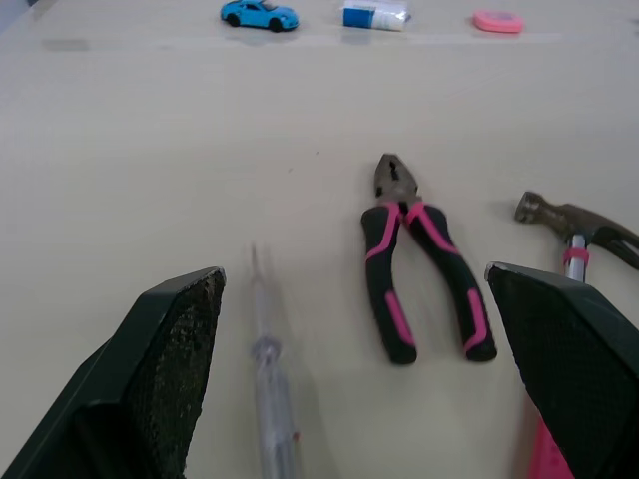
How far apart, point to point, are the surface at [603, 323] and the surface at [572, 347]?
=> ~0.007 m
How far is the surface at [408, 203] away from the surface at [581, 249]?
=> ~0.092 m
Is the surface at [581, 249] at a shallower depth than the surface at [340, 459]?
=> no
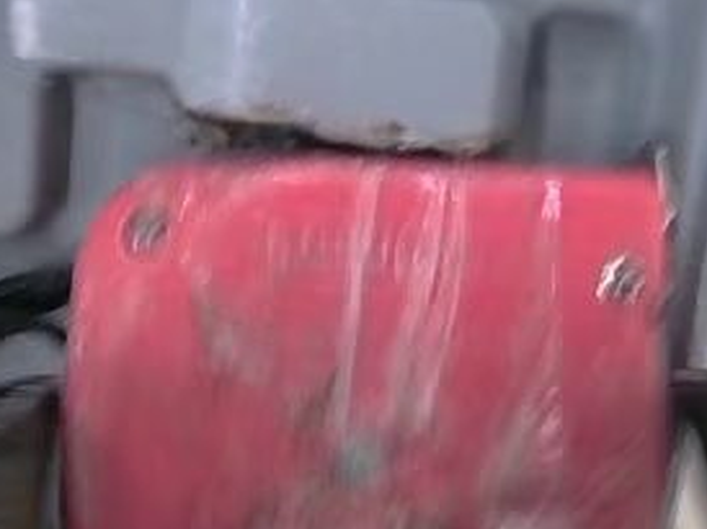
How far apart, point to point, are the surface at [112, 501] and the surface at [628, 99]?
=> ~0.070 m
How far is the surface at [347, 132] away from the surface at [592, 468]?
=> ~0.040 m
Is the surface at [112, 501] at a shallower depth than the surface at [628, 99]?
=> yes
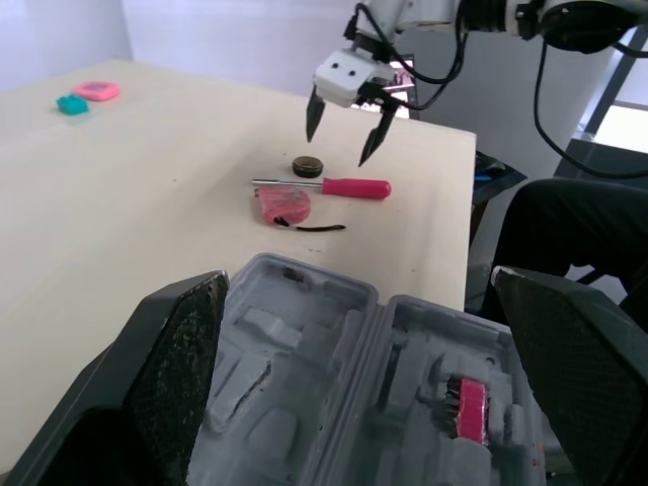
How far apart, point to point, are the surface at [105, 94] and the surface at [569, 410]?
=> ~0.763 m
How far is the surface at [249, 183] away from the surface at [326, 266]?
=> ~0.171 m
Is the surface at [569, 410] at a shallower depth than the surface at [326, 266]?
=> yes
